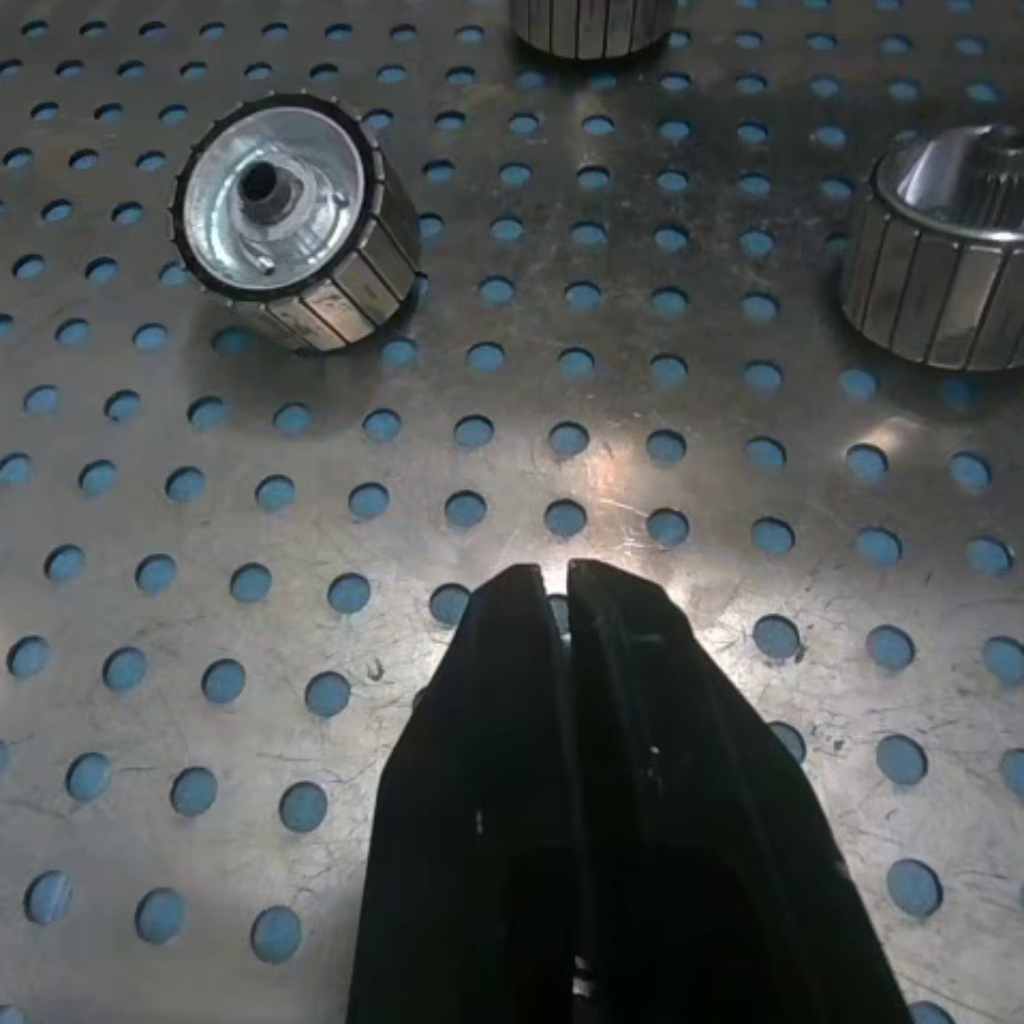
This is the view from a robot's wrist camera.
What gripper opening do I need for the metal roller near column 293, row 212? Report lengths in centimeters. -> 4.3
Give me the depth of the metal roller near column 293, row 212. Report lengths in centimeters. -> 13.2
